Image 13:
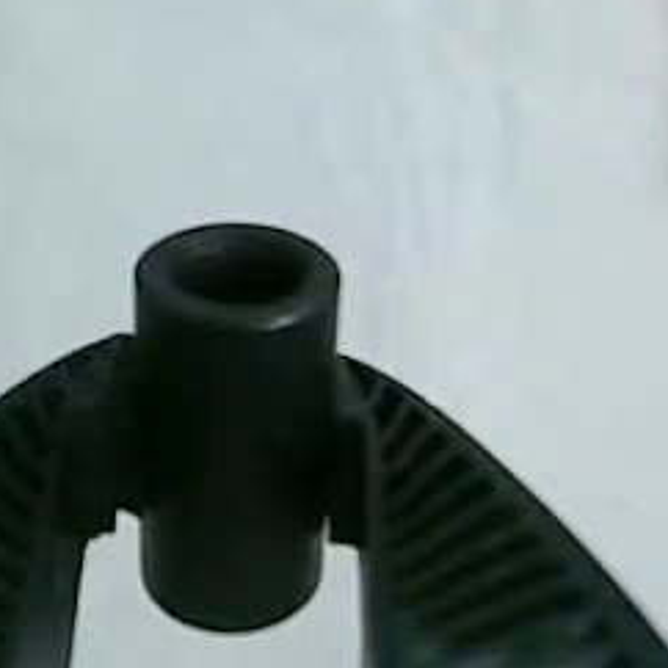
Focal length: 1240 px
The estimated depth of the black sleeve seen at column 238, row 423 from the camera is 12.2 centimeters.
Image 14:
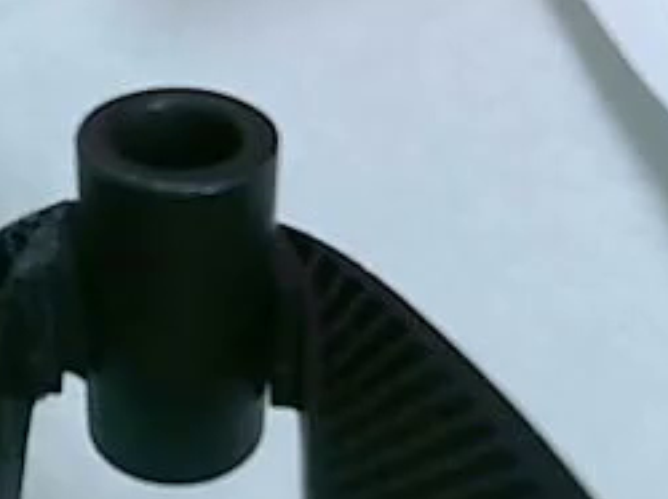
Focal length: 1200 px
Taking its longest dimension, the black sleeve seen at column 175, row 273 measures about 4.4 centimeters.
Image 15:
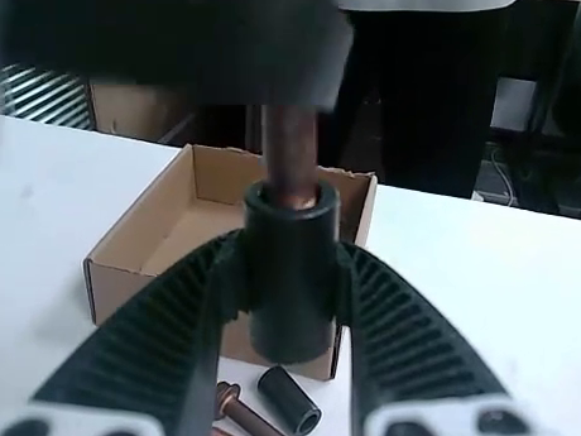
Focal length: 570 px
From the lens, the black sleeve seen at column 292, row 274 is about 12.1 centimeters away.
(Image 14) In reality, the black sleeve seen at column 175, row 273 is 2.1 centimeters wide.
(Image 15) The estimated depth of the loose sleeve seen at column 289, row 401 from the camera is 29.3 centimeters.
